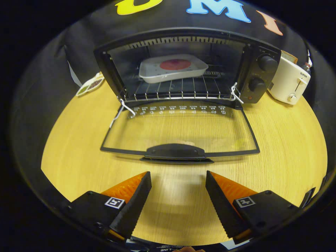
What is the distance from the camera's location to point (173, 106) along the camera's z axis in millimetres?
241

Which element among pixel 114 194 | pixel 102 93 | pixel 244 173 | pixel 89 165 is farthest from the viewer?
pixel 102 93

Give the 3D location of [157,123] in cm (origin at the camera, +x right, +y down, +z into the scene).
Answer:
(-2.1, -0.6, 23.8)

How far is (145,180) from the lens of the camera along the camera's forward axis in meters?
0.12

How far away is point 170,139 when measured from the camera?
0.21 meters

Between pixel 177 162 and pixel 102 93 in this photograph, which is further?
pixel 102 93

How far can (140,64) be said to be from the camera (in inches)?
11.69

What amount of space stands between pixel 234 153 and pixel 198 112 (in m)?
0.13

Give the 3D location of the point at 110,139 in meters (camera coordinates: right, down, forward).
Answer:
(-0.129, 0.035, 0.224)

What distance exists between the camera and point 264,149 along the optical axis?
0.16 m

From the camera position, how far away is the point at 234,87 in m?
0.18

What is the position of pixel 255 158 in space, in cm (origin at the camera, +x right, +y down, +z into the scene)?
(16.3, 7.0, 15.7)

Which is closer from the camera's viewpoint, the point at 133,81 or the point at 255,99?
the point at 255,99

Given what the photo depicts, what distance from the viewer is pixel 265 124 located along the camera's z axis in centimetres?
19.1

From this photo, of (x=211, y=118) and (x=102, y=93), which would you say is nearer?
(x=211, y=118)

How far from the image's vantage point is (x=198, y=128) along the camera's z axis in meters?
0.22

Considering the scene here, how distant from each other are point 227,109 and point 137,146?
20.9cm

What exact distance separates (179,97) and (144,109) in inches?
3.34

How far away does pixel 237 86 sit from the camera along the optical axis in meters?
0.18

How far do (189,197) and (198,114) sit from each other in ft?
0.61

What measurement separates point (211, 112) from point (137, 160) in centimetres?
18.7

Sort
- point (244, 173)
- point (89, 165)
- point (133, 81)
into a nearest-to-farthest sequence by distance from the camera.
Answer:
1. point (244, 173)
2. point (89, 165)
3. point (133, 81)

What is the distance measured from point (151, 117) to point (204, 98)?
123mm
